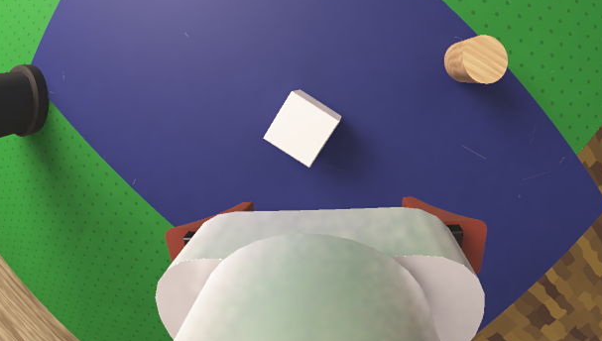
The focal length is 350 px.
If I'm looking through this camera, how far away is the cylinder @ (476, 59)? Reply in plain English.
Depth: 8.6 inches.

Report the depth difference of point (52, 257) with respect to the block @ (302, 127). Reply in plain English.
Close to 5.8 inches.

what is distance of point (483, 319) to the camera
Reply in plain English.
Point (483, 319) sits about 13.1 inches away.

